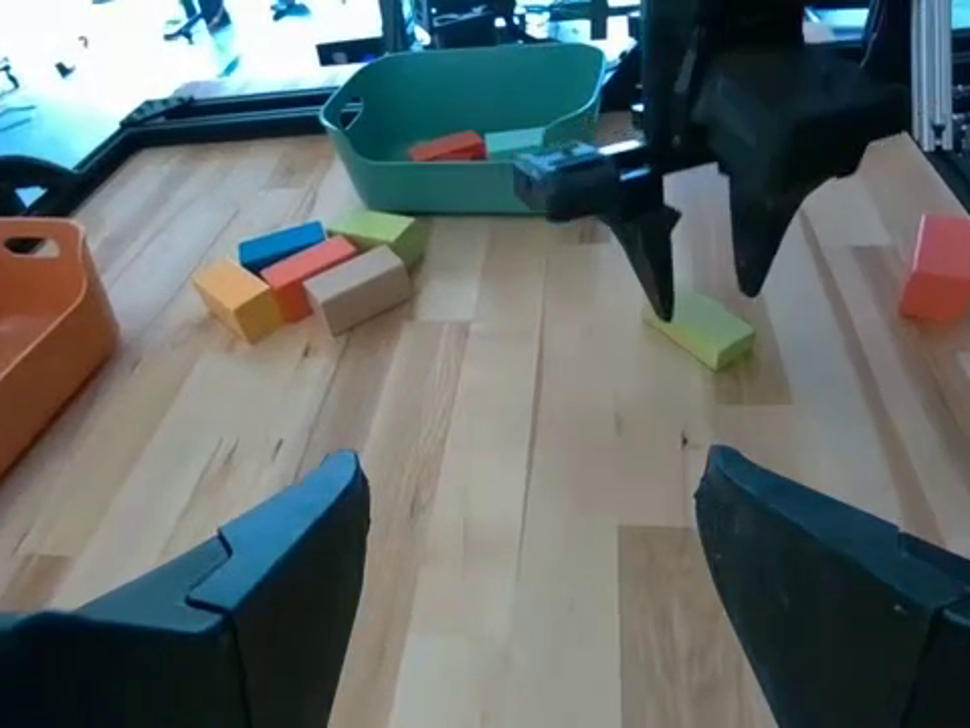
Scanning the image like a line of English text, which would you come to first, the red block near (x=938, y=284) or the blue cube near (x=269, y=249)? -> the blue cube
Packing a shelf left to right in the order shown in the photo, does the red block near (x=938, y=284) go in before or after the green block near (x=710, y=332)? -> after
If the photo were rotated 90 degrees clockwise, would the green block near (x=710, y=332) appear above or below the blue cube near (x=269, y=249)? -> below
